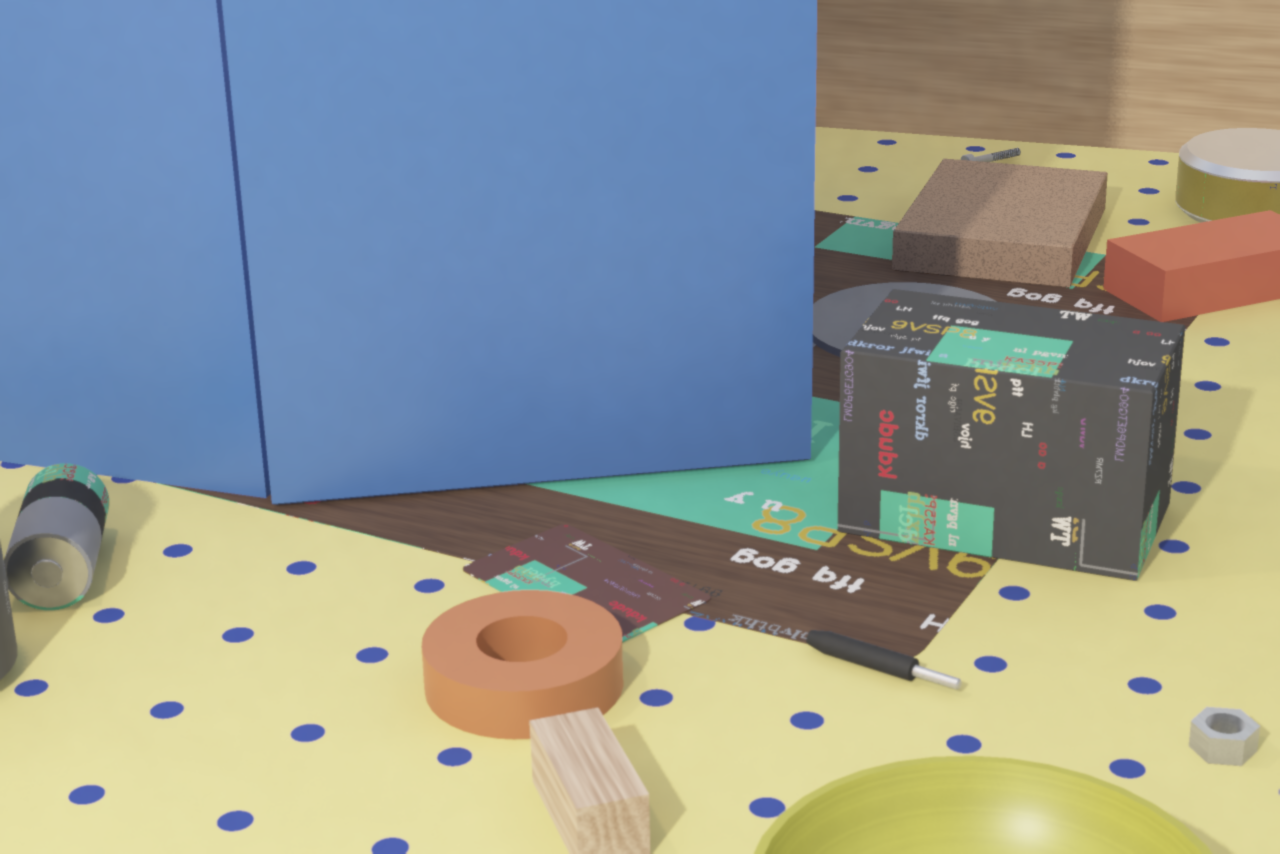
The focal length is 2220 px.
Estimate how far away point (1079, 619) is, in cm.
81.6
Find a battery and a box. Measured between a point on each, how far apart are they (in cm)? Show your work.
Battery: at (57, 537), depth ~ 82.5 cm
Box: at (1009, 431), depth ~ 83.5 cm
Difference across the image ~ 35.8 cm
Depth difference = 83.5 - 82.5 = 1.0 cm
Total distance = sqrt(difference across the image**2 + depth difference**2) = sqrt(35.8**2 + 1.0**2) = 35.8 cm
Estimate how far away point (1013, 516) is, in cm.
84.8
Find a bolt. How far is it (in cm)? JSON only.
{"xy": [993, 155], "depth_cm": 129.7}
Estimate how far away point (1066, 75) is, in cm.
148.1
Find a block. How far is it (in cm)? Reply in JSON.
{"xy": [589, 785], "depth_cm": 68.3}
